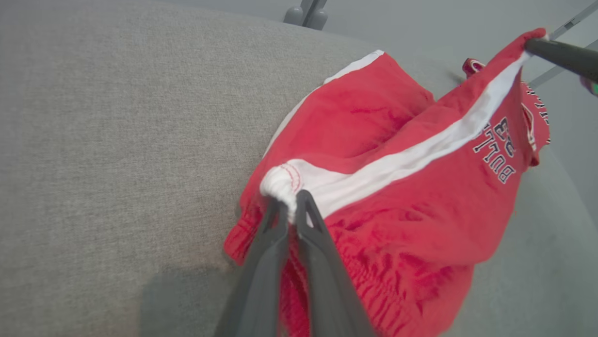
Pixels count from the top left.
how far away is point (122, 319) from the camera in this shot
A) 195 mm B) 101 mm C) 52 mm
B
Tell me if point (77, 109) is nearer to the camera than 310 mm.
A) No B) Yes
B
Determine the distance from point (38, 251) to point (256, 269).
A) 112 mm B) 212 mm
A
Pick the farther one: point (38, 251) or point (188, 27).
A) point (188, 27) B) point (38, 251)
A
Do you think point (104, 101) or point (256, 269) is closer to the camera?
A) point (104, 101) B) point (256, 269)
B
